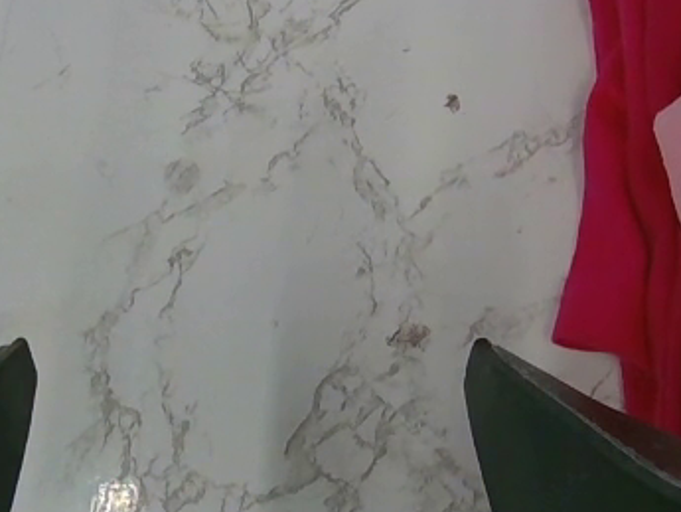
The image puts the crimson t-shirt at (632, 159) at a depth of 9.3 inches.
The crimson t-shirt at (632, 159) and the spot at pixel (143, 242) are 6.2 inches apart.
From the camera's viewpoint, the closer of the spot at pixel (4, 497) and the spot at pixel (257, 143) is the spot at pixel (4, 497).
